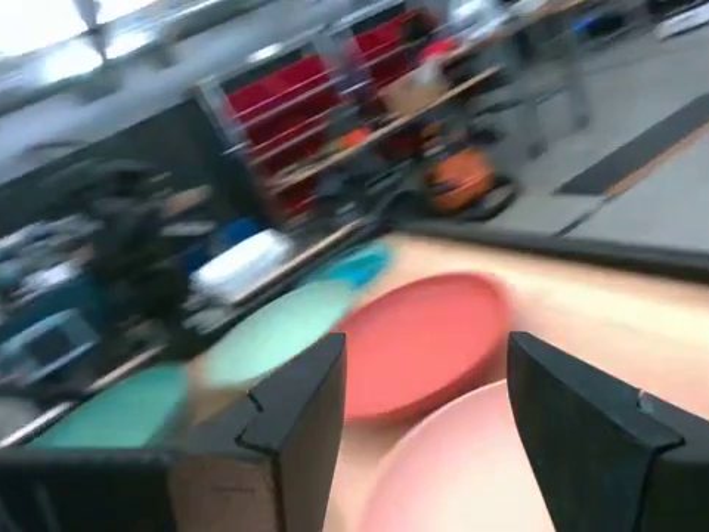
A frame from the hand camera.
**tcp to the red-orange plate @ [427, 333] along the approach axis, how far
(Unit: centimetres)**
30.3 centimetres ahead.

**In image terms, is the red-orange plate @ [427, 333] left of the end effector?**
no

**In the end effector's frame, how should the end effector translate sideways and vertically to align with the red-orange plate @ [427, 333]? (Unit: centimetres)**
It's 3.5 centimetres right and 15.7 centimetres down in the gripper's frame.

